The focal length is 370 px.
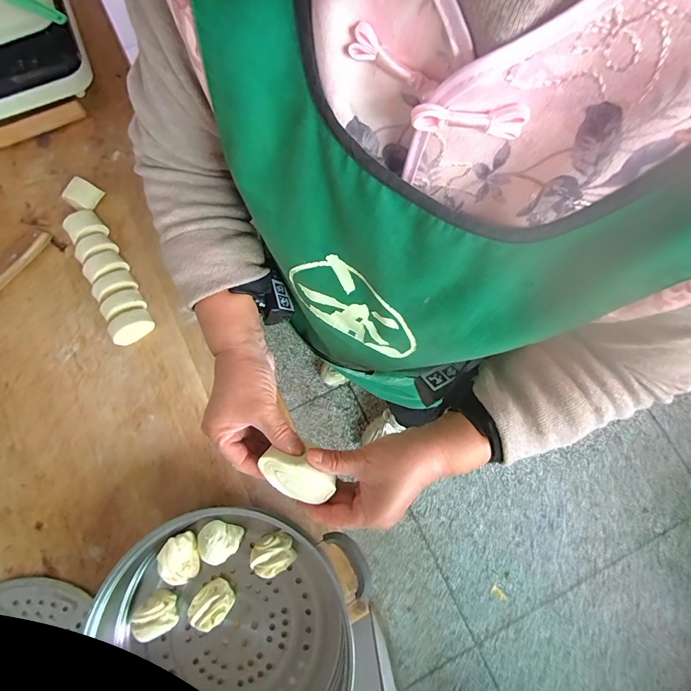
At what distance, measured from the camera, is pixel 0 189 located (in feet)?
2.19

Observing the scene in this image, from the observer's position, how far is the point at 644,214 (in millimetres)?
156

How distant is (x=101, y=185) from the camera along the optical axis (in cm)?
65.9

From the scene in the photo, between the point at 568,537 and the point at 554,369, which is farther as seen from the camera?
the point at 568,537

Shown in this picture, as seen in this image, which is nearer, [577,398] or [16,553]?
[577,398]

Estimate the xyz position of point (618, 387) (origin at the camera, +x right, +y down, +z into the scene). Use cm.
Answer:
(21.7, 3.3, 29.3)

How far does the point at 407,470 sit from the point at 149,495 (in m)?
0.44

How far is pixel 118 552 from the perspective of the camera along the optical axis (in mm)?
519

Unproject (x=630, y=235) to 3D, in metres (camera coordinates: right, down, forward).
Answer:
(0.126, -0.049, 0.163)

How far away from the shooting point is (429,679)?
115.6cm

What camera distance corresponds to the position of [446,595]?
3.975 ft

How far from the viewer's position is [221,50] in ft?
0.60

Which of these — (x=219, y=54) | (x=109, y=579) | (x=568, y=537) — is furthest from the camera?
(x=568, y=537)

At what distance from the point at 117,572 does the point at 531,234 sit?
0.57m

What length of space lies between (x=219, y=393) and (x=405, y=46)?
270 mm

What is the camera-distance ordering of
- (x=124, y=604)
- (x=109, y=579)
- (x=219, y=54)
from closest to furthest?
(x=219, y=54)
(x=109, y=579)
(x=124, y=604)

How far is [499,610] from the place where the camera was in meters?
1.20

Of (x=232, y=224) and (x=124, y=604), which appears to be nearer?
(x=232, y=224)

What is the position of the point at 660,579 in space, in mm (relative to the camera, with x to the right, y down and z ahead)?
(1045, 775, 1220)

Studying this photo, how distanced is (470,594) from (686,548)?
2.470ft

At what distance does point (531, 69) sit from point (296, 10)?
10.6cm

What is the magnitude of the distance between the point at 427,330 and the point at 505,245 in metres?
0.09

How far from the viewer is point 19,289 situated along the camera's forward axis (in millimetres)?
619
